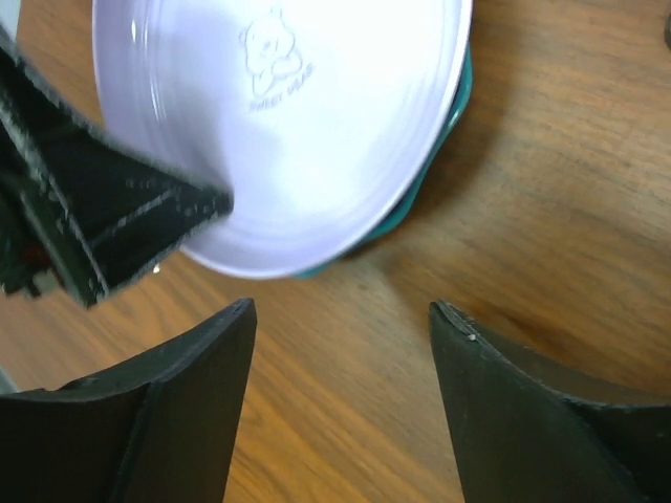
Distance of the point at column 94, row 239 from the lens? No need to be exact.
Roughly 6 inches.
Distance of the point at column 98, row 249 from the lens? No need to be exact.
Roughly 6 inches.
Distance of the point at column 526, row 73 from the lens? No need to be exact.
Roughly 6 inches.
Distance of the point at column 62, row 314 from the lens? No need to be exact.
Roughly 13 inches.
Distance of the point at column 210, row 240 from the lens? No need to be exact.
Roughly 8 inches.
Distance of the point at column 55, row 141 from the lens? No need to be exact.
Roughly 5 inches.
